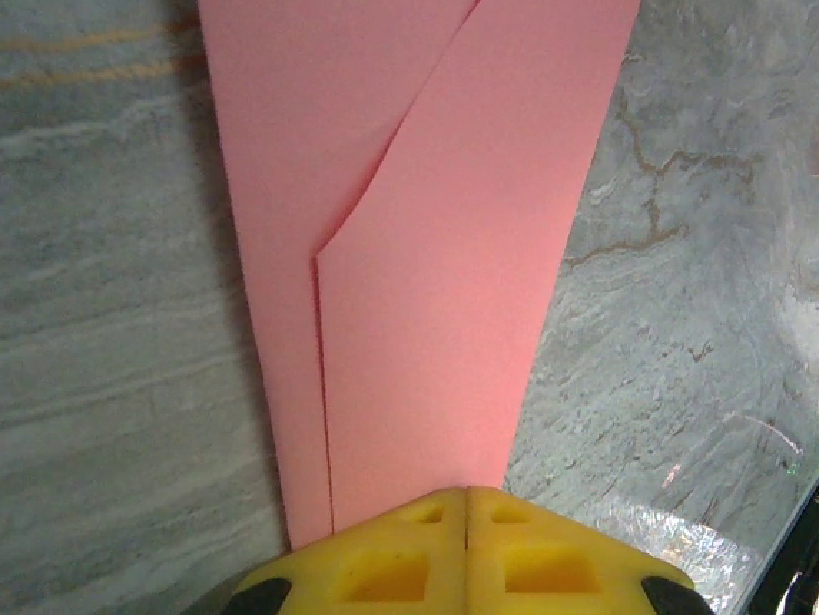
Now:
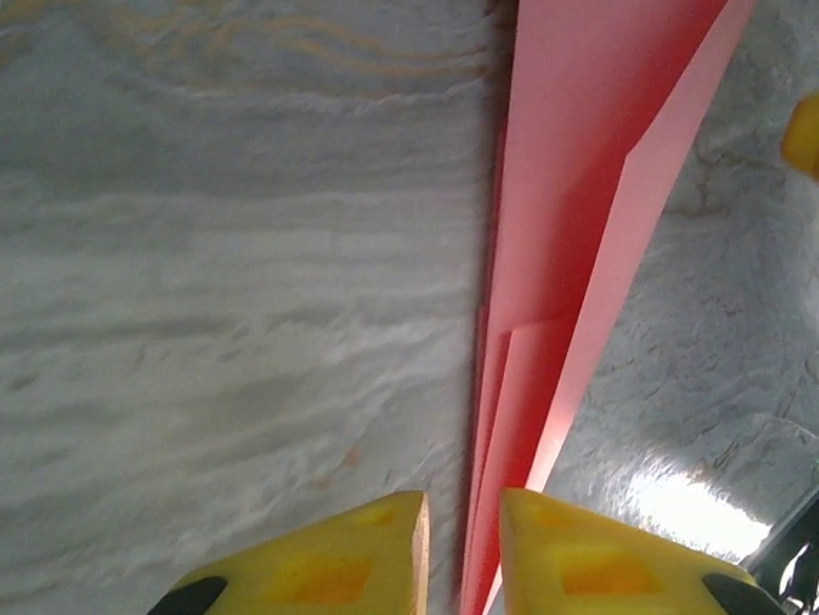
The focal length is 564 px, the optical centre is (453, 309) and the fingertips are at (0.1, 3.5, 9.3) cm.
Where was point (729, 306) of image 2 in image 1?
[696, 349]
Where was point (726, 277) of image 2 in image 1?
[690, 314]
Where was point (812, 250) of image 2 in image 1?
[785, 253]
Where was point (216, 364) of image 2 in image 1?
out of view
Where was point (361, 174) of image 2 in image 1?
out of view
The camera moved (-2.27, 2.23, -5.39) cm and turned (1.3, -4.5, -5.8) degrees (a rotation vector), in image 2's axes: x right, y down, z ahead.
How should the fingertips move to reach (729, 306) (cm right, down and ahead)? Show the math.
In image 1: (696, 349)
Lens distortion: small
Without the rotation = (696, 349) rotated by (-1.3, 4.5, 5.8) degrees = (745, 391)
Parallax in y = 391 - 306 = 85 px
Pixels from centre = 391 - 309 = 82 px
Depth = (focal length * move down - pixels from centre * move ahead) / parallax = (564 * 2.23 - 82 * (-5.39)) / 85 = (1257.72 - (-441.98)) / 85 = 1699.7 / 85 = 20.0 cm
Right of the camera = (x - centre x) * depth / focal length = (729 - 453) * 20.0 / 564 = 9.8 cm
Down from the camera = (y - centre y) * depth / focal length = (306 - 309) * 20.0 / 564 = -0.1 cm
From the fingertips = (right, down, depth) - fingertips = (9.8, -0.1, 20.0) - (0.1, 3.5, 9.3) = (9.7, -3.6, 10.7) cm
Between the fingers? no
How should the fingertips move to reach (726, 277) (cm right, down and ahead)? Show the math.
In image 1: (690, 314)
Lens distortion: small
Without the rotation = (690, 314) rotated by (-1.3, 4.5, 5.8) degrees = (742, 354)
Parallax in y = 354 - 277 = 77 px
Pixels from centre = 354 - 309 = 45 px
Depth = (focal length * move down - pixels from centre * move ahead) / parallax = (564 * 2.23 - 45 * (-5.39)) / 77 = (1257.72 - (-242.55)) / 77 = 1500.27 / 77 = 19.5 cm
Right of the camera = (x - centre x) * depth / focal length = (726 - 453) * 19.5 / 564 = 9.4 cm
Down from the camera = (y - centre y) * depth / focal length = (277 - 309) * 19.5 / 564 = -1.1 cm
From the fingertips = (right, down, depth) - fingertips = (9.4, -1.1, 19.5) - (0.1, 3.5, 9.3) = (9.3, -4.6, 10.2) cm
Between the fingers? no
